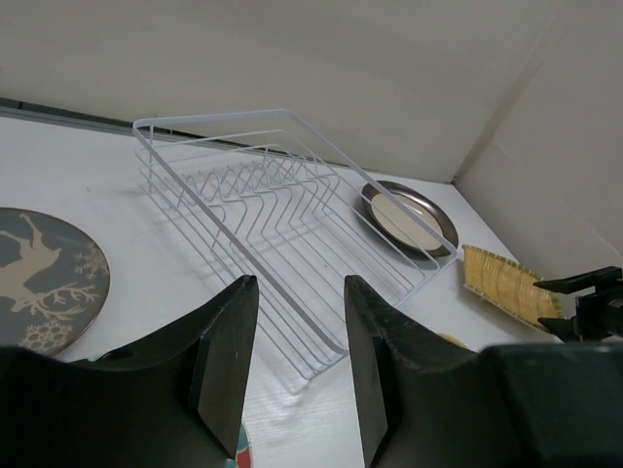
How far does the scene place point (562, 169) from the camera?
0.85 metres

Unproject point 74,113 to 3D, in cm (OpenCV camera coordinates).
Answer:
(-39.8, -20.9, 62.5)

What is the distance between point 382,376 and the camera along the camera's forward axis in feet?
0.23

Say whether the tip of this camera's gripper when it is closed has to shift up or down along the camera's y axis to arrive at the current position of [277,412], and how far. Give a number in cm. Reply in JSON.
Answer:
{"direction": "down", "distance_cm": 17.3}

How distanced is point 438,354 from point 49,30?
27.03 inches

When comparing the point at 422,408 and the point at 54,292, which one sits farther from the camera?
the point at 54,292

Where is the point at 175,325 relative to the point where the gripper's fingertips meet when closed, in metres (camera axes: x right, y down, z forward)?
(-0.029, 0.005, -0.055)

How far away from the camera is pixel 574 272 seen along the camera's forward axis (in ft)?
2.69

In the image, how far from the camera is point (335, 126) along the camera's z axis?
2.736ft

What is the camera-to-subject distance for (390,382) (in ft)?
0.21

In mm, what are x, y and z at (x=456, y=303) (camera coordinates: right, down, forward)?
(256, 116, 685)

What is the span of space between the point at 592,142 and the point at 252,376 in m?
0.83

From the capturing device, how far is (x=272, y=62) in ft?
2.24

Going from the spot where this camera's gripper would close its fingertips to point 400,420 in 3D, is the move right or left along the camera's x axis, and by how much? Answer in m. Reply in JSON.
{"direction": "right", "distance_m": 0.020}

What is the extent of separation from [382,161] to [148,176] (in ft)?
1.87

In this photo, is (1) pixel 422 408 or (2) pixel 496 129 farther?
(2) pixel 496 129

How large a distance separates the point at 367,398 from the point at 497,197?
103.0 centimetres

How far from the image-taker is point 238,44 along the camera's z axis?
0.64 m

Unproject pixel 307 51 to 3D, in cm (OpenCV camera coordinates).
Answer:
(-1.3, -34.3, 69.0)

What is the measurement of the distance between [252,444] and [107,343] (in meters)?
0.18

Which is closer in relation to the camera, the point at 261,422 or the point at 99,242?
the point at 261,422

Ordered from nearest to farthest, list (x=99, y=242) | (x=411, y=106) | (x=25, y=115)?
(x=99, y=242), (x=25, y=115), (x=411, y=106)

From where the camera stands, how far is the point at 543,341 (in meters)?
0.71

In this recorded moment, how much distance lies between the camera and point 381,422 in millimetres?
72

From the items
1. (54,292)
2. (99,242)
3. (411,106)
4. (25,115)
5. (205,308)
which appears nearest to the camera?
(205,308)

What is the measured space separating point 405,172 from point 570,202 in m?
0.38

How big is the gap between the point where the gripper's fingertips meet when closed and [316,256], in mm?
476
